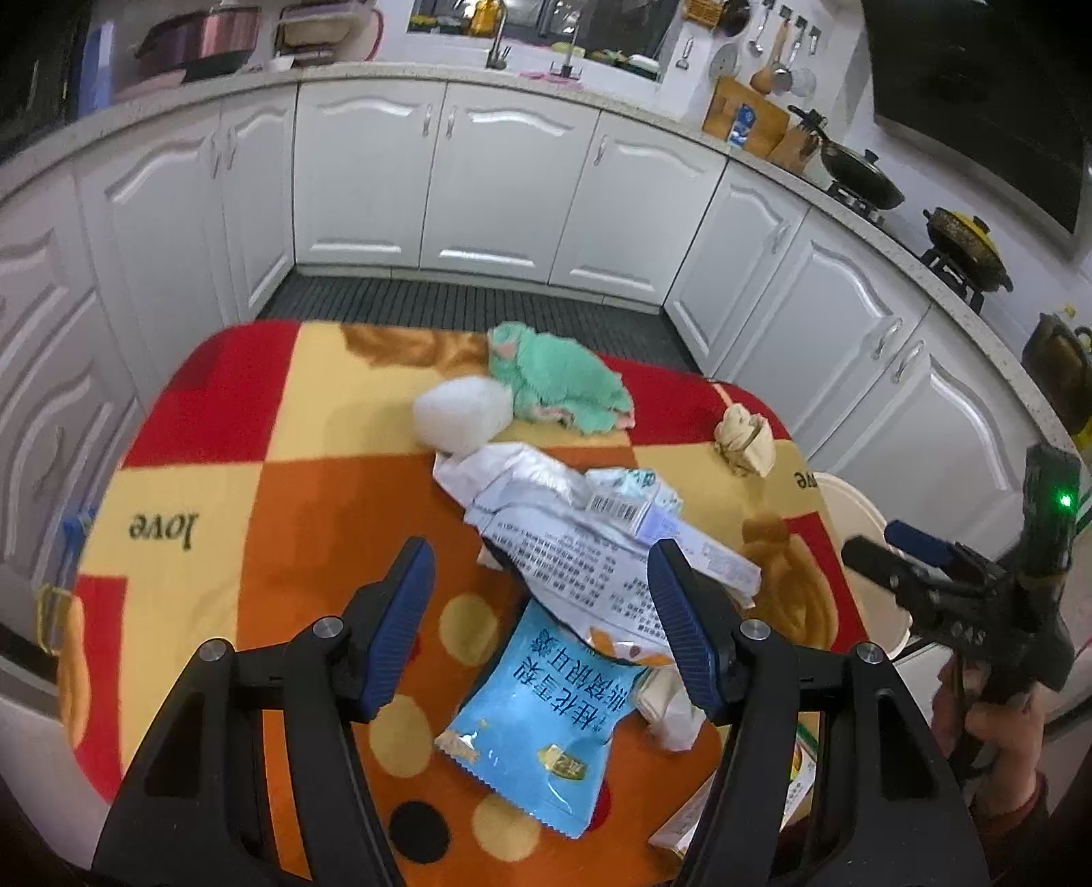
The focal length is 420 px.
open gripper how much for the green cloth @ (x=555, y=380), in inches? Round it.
The green cloth @ (x=555, y=380) has a width of 2 in.
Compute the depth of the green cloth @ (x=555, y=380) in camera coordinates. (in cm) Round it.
In this image, the depth of the green cloth @ (x=555, y=380) is roughly 27 cm.
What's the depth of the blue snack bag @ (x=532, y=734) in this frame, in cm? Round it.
From the viewpoint of this photo, the blue snack bag @ (x=532, y=734) is 15 cm away.
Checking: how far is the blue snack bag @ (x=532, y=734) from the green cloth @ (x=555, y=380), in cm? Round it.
The Euclidean distance from the blue snack bag @ (x=532, y=734) to the green cloth @ (x=555, y=380) measures 20 cm.
